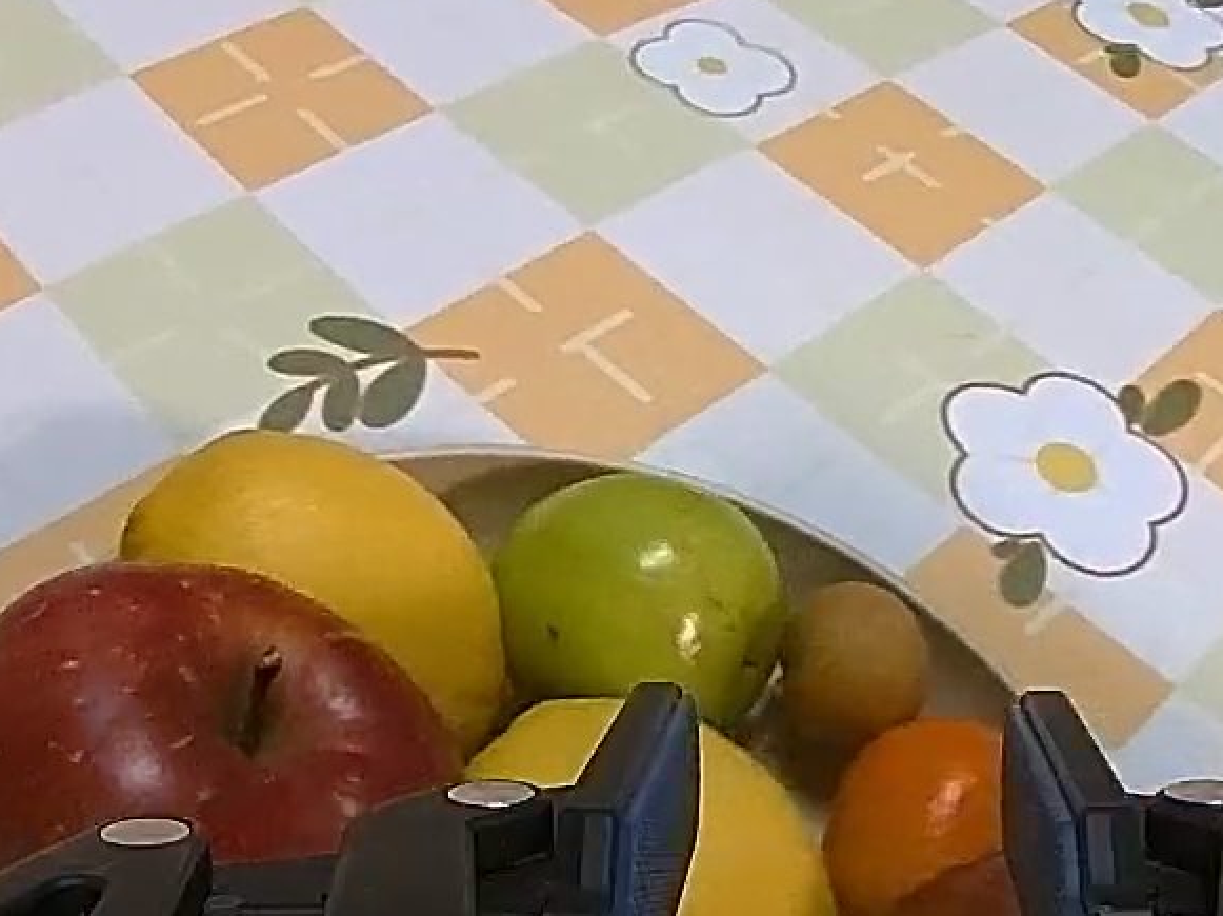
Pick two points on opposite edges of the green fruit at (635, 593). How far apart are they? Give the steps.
Real size ~ 4.8 cm
Edge pixels: (493, 571), (787, 617)
Size in pixels = sqrt((787 - 493)**2 + (617 - 571)**2) = 298 px
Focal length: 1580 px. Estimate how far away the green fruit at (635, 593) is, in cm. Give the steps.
Depth = focal length * real size / size in pixels = 1580 * 4.8 / 298 = 25.4 cm
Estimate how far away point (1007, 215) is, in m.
0.401
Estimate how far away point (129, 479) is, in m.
0.281
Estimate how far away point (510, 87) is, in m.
0.390
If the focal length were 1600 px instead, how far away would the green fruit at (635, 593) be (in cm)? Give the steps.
Depth = focal length * real size / size in pixels = 1600 * 4.8 / 298 = 25.8 cm
